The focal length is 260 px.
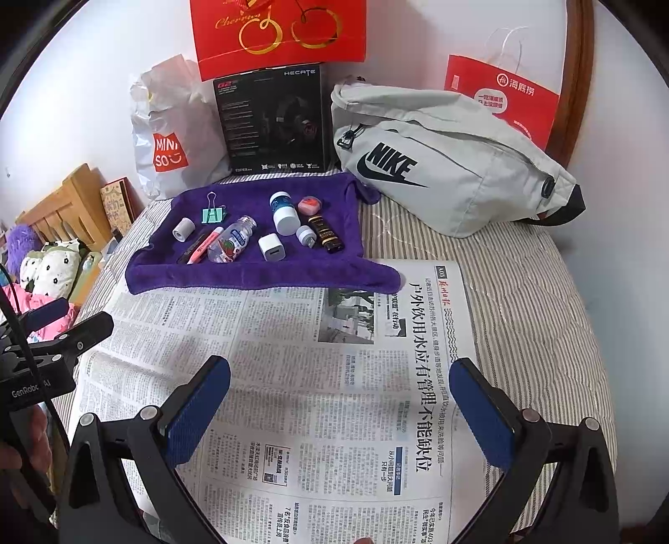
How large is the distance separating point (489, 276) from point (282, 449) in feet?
1.11

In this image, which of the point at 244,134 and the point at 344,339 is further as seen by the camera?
the point at 244,134

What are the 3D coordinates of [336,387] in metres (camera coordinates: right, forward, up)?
(-0.004, 0.237, -0.100)

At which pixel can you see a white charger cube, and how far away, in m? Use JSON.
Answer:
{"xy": [272, 247], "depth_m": 0.323}

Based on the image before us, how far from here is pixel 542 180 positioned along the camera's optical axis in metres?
0.26

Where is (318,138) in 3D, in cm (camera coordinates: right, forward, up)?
(-4.1, 44.1, 28.3)

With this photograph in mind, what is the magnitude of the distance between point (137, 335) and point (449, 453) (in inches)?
15.83

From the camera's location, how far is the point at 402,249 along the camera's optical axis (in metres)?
0.36

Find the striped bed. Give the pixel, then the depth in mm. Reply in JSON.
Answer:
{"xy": [534, 301], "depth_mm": 296}

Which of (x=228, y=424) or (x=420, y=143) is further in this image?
(x=420, y=143)

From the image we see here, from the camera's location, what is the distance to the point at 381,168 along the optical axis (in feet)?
1.27

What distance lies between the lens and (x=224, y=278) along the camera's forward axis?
305 millimetres

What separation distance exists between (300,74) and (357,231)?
310 mm

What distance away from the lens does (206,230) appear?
1.236ft

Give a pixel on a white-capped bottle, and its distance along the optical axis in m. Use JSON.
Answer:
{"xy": [283, 213], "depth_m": 0.350}

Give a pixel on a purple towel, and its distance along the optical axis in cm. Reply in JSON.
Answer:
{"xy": [259, 275], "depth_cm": 30.0}

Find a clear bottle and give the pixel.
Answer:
(232,244)

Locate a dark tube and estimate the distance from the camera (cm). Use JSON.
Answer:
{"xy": [325, 234], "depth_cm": 35.6}

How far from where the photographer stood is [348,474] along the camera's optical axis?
18.6cm

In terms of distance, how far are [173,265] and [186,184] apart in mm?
264

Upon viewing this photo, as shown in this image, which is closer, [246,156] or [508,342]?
[508,342]

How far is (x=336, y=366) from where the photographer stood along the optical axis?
0.25 m

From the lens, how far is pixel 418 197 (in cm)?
36.3
